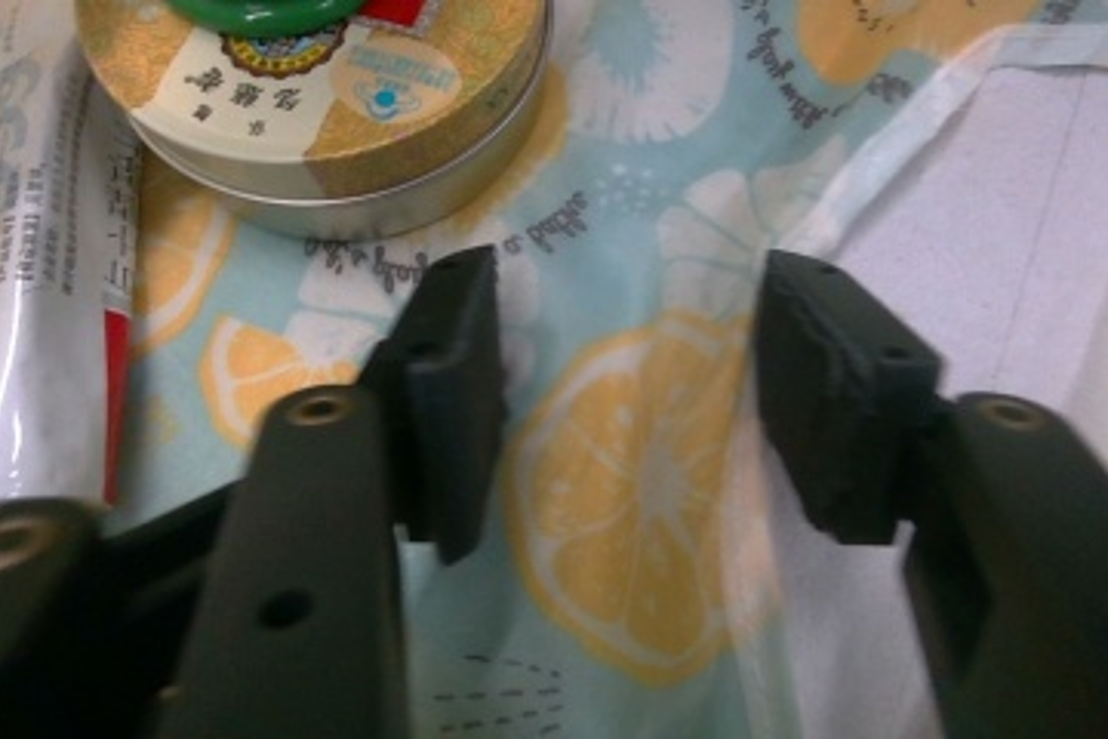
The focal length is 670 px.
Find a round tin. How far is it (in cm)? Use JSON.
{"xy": [352, 127], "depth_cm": 9.4}
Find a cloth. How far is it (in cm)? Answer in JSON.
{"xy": [740, 115], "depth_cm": 12.3}
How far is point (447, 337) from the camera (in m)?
0.078
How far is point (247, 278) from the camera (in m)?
0.111
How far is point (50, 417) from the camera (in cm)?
8.6
